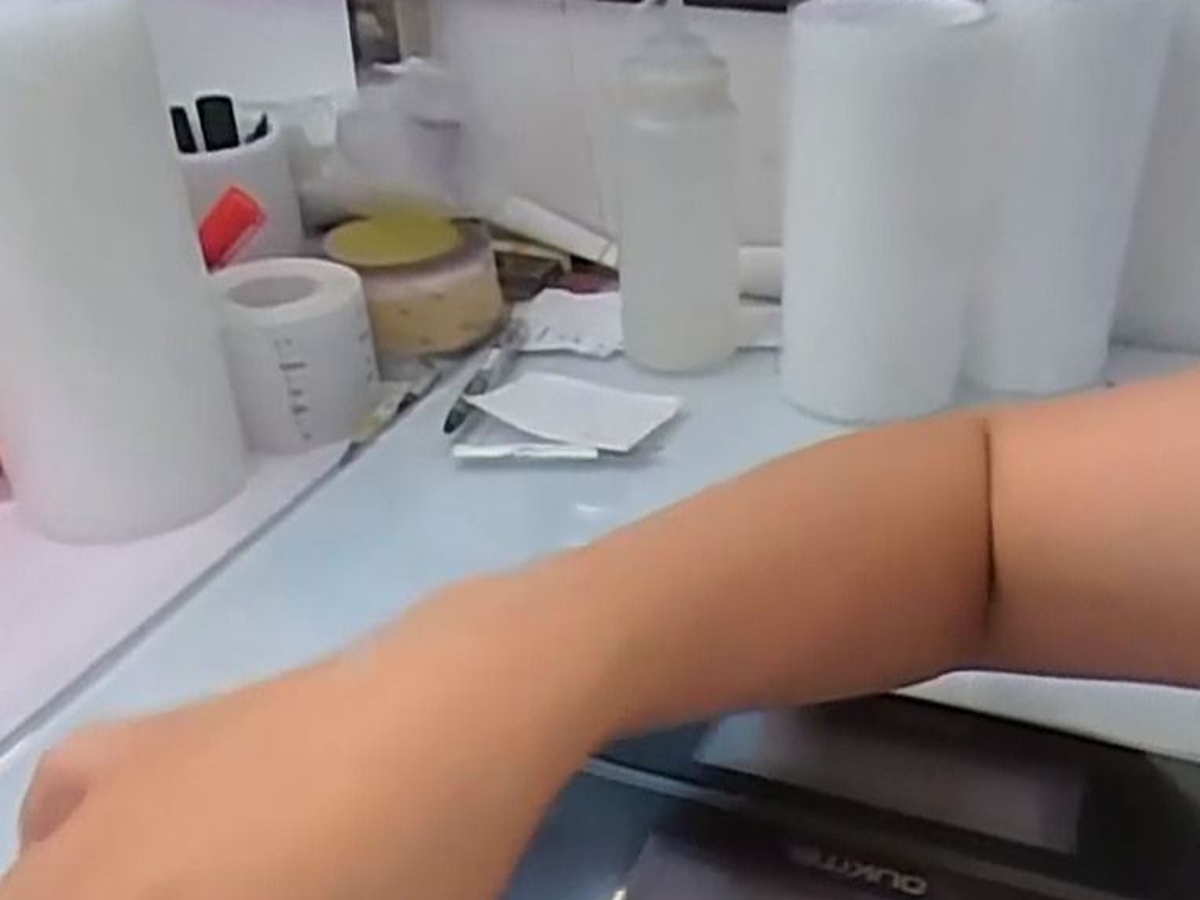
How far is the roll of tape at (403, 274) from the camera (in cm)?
73.5
